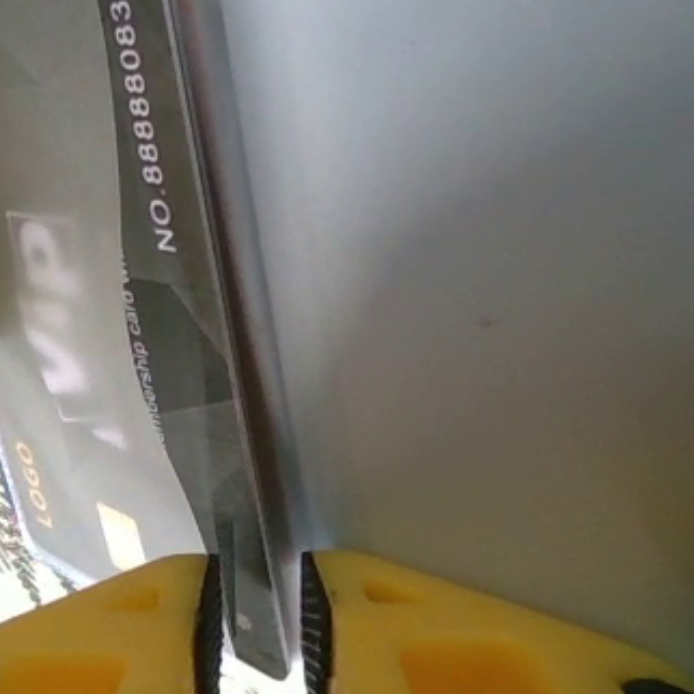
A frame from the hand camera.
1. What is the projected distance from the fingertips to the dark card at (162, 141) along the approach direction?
Approx. 7 mm
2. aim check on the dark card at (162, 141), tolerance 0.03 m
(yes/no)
No
